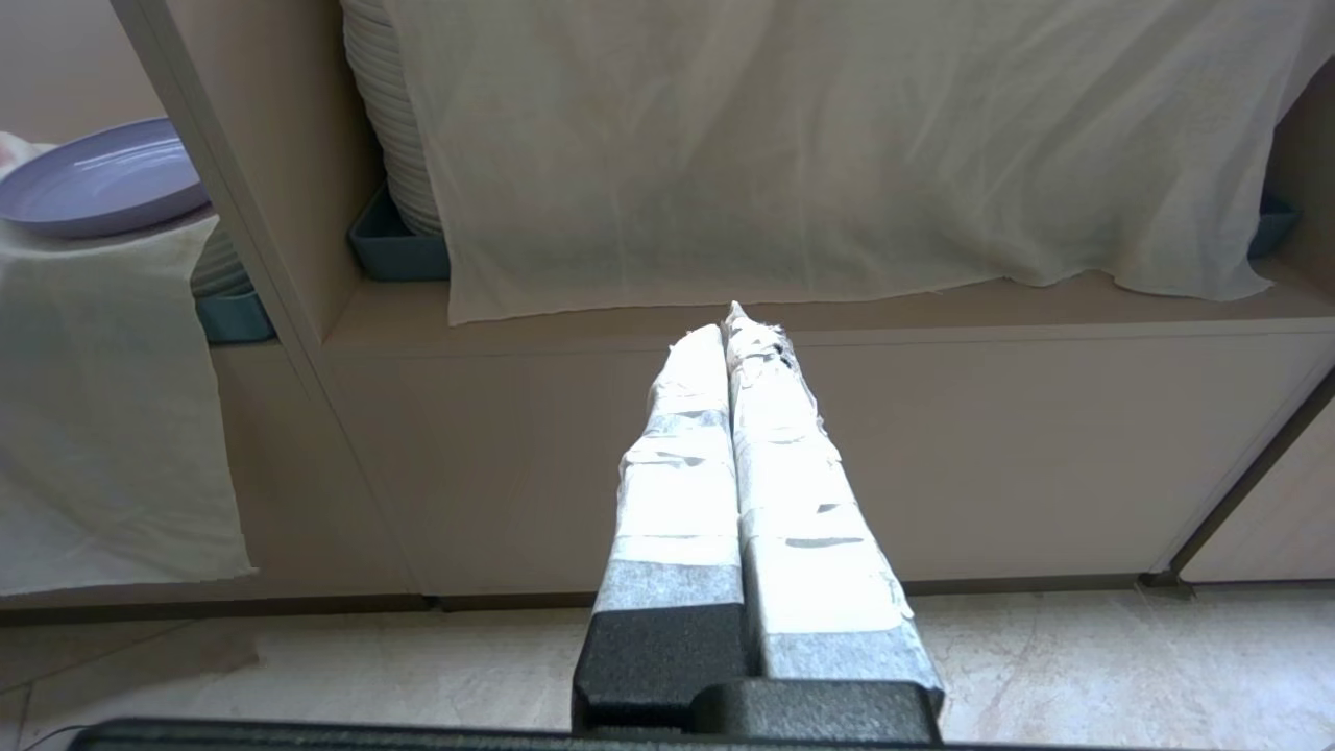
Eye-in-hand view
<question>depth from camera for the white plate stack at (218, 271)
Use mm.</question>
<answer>487</answer>
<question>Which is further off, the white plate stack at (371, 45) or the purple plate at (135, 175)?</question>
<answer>purple plate</answer>
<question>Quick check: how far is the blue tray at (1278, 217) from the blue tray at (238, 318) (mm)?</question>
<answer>818</answer>
